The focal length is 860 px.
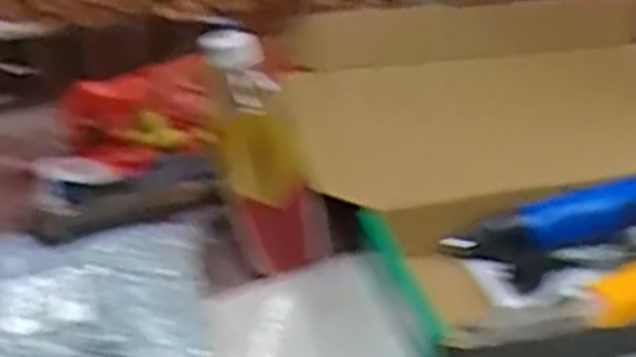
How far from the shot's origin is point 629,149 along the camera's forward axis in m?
0.778

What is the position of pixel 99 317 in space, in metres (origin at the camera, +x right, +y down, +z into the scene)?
(-0.138, 0.089, 0.556)

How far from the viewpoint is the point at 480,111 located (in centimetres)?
76.7

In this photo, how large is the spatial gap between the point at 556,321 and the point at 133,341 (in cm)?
27.6

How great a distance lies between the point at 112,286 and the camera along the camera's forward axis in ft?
1.902

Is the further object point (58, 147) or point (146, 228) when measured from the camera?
point (58, 147)

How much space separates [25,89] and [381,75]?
1.014 meters

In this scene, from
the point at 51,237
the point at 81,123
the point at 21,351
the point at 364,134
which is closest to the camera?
the point at 21,351

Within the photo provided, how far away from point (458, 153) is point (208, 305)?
11.11 inches

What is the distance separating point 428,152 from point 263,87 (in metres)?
0.186

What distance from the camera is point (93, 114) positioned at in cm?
85.5

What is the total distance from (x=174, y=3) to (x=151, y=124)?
2.189 ft

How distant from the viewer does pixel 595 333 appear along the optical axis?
568 mm

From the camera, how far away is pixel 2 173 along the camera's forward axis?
32.21 inches

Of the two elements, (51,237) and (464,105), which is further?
(464,105)

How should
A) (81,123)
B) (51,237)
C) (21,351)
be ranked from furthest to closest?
(81,123), (51,237), (21,351)

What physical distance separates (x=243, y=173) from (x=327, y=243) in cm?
9.0

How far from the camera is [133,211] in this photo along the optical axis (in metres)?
0.663

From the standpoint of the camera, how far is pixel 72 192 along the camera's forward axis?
30.69 inches

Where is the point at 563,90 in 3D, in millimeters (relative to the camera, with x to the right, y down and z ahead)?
(223, -80, 773)

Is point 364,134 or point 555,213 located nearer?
point 555,213

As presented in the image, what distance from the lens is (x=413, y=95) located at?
2.462ft

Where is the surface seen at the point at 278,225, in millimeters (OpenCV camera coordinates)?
(-30, 36, 668)
